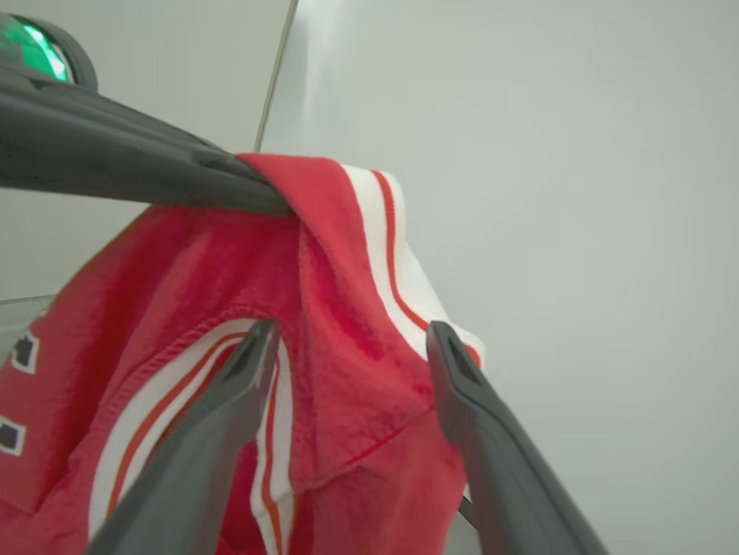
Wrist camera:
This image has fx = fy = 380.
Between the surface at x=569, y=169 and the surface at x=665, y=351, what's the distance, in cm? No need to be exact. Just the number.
30
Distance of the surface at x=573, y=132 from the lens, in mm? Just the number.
601
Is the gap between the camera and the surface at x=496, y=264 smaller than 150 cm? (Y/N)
Y
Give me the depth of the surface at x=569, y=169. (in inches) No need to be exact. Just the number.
24
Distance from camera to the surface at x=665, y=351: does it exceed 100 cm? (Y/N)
N
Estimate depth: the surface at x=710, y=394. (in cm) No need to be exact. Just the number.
48
